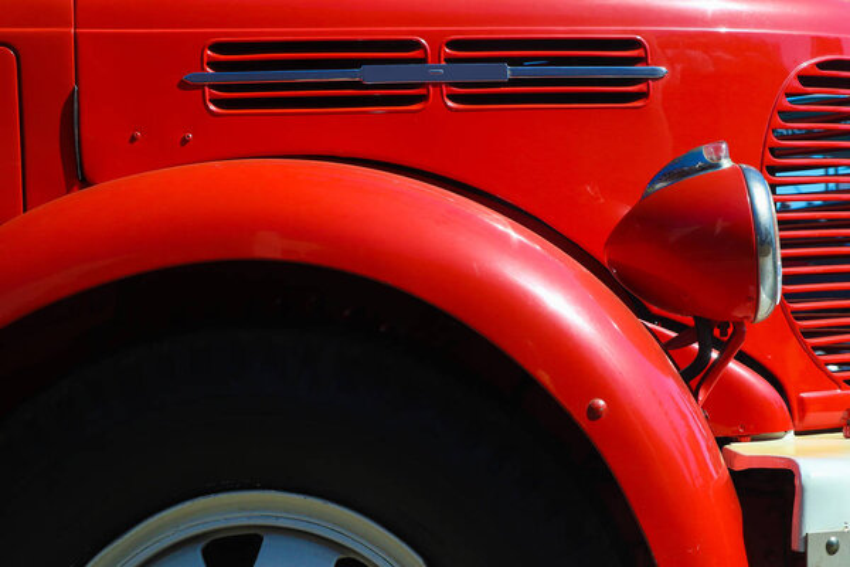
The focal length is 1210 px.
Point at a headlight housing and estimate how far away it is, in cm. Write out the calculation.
Position in the image: (701, 240)
Edge pixels: (660, 170), (752, 322)
Size in pixels = √((752 - 660)² + (322 - 170)²) = 178 px
Real size ≈ 21.6 cm
Distance = focal length × real size / size in pixels = 1210 × 21.6 / 178 = 146.8 cm
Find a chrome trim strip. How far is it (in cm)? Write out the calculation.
Position in the image: (425, 75)
Edge pixels: (183, 80), (663, 71)
Size in pixels = √((663 - 183)² + (80 - 71)²) = 480 px
Real size ≈ 66.3 cm
Distance = focal length × real size / size in pixels = 1210 × 66.3 / 480 = 167.1 cm
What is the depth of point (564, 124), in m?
1.691
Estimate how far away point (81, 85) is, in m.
1.658
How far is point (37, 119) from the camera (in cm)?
165.2
